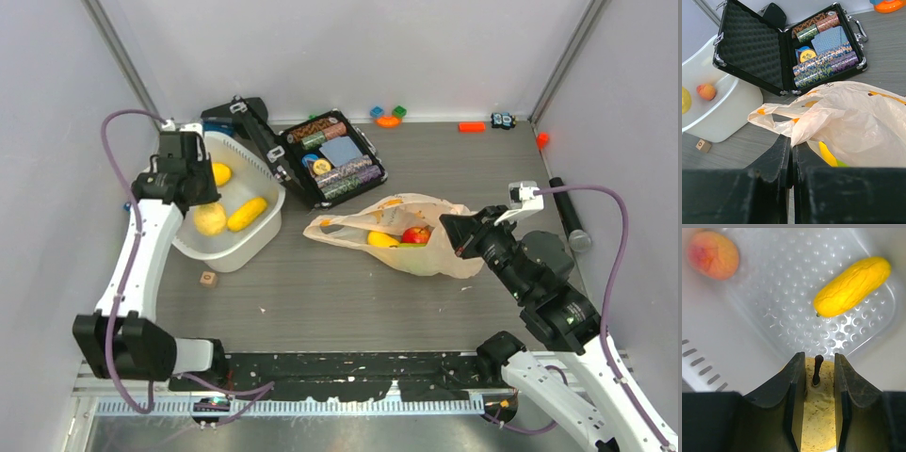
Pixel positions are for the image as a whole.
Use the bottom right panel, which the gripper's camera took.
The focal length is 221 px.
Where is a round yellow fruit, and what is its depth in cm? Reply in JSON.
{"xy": [818, 429], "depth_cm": 14.5}
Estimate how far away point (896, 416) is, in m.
0.037
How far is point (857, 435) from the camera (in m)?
0.061
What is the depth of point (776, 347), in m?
0.356
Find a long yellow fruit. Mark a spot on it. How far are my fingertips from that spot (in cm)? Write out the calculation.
Where the fingertips would meet: at (817, 357), depth ≈ 14.9 cm
Long yellow fruit: at (852, 285), depth ≈ 29.9 cm
Ahead = object depth - fingertip depth = 29.9 - 14.9 = 15.0 cm
Right of the fingertips ≈ 4.4 cm
Down from the fingertips ≈ -7.9 cm
Total distance = √(ahead² + right² + down²) = √(15.0² + 4.4² + (-7.9)²) = 17.5 cm
